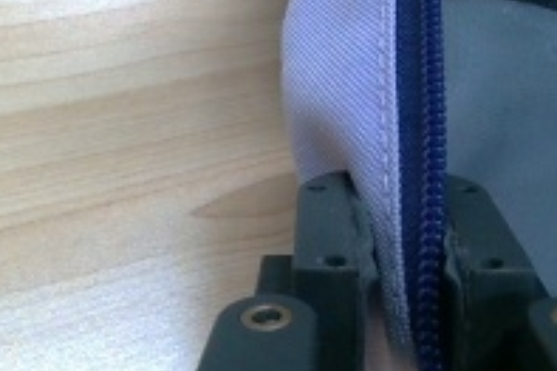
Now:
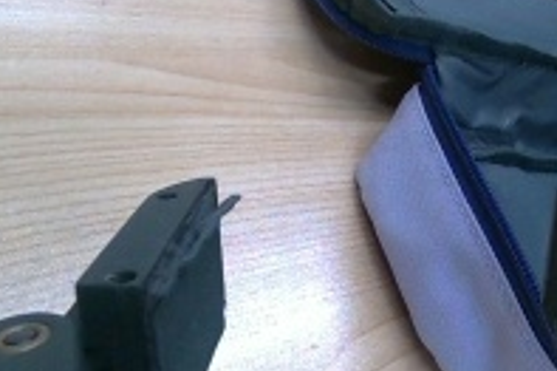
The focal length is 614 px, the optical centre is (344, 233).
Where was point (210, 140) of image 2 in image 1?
out of view
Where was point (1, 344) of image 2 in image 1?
on the gripper
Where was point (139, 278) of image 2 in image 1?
on the gripper
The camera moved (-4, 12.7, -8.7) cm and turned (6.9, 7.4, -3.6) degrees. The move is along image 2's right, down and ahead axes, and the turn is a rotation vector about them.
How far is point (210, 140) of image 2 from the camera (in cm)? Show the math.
In image 1: out of view, so can't triangulate
Estimated depth ~ 19.2 cm
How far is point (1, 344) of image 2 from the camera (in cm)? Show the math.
In image 1: it moves with the camera, so can't triangulate
Estimated depth ~ 7.2 cm
